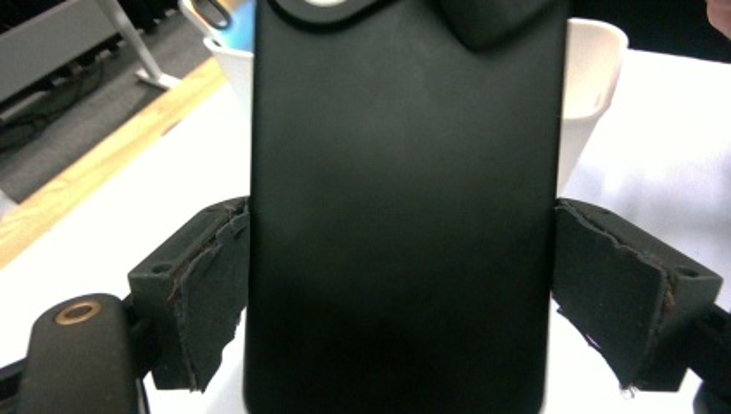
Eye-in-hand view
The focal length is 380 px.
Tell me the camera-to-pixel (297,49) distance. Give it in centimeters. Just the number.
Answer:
9.2
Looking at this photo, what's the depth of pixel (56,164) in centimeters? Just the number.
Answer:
142.2
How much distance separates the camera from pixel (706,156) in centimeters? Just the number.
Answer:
27.6
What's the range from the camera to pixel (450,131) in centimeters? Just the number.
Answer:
8.9
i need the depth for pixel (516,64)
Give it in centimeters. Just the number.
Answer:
8.8
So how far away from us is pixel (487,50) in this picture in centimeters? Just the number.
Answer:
8.9
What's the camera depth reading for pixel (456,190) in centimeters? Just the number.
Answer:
8.9
